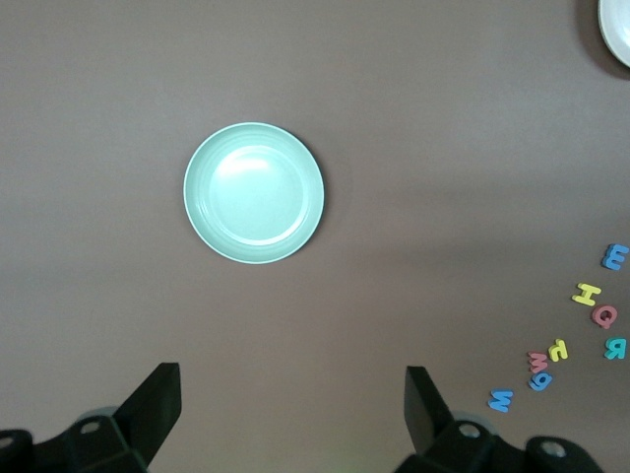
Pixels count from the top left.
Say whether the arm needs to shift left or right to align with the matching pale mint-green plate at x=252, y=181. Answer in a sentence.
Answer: With respect to the fingers, the matching pale mint-green plate at x=252, y=181 is located on the left.
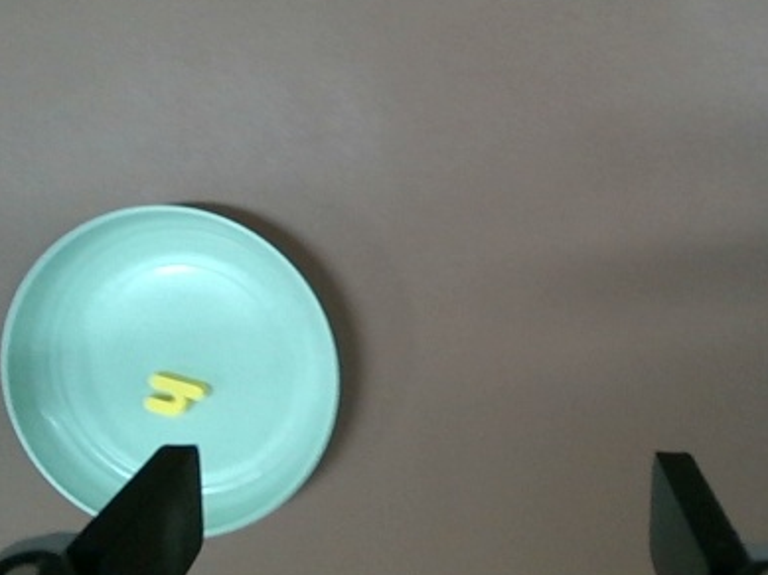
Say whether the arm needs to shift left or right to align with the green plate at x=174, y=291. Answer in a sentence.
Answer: With respect to the fingers, the green plate at x=174, y=291 is located on the left.
